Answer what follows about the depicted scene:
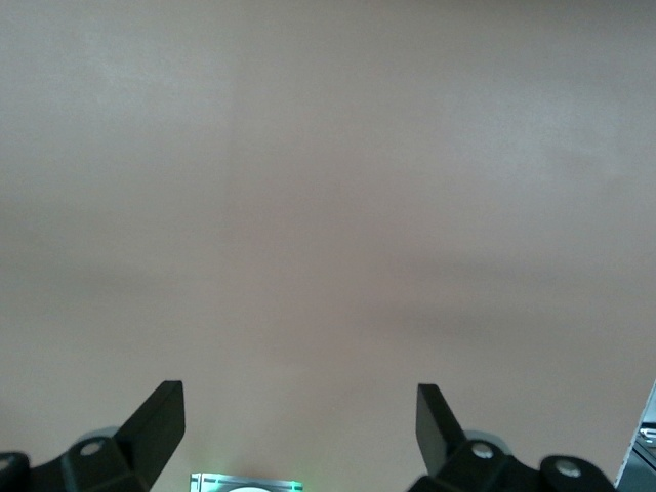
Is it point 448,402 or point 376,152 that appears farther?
point 448,402

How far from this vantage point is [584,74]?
55.6cm

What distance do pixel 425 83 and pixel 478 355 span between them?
0.433m

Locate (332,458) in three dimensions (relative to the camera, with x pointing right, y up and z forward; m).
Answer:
(0.003, -0.369, 0.688)

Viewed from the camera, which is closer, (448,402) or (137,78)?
(137,78)

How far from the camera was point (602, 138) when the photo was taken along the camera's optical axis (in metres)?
0.578

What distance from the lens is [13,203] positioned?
56.6cm

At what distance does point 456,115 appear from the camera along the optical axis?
0.562 m

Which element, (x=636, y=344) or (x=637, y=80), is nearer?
(x=637, y=80)

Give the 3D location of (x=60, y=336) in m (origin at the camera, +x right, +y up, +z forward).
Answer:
(-0.423, -0.140, 0.616)

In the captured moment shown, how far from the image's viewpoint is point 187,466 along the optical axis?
0.681 meters

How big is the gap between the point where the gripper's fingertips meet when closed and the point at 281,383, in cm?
51.8

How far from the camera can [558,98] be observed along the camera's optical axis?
1.845 ft

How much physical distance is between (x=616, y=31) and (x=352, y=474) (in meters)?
0.801

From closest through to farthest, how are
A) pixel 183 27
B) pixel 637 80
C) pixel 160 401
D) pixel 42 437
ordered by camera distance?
pixel 160 401, pixel 183 27, pixel 637 80, pixel 42 437

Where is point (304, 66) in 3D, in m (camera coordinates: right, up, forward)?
(-0.035, 0.247, 0.538)

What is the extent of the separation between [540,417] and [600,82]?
0.547m

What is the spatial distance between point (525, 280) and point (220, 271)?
1.560 feet

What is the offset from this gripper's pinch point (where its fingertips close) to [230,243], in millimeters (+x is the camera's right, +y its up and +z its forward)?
(-139, 66, 428)

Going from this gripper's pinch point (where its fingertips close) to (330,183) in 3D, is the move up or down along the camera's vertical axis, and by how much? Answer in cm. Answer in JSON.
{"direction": "up", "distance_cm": 15.2}

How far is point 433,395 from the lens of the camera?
0.135 meters

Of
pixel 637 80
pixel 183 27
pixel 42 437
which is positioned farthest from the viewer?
pixel 42 437

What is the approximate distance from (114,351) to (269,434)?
0.287 m

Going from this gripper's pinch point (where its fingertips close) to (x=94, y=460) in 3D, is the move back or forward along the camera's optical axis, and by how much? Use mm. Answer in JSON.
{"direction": "back", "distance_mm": 63}

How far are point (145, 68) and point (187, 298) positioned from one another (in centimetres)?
33.2

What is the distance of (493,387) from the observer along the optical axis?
66.8 centimetres

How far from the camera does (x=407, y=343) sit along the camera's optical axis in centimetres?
64.2
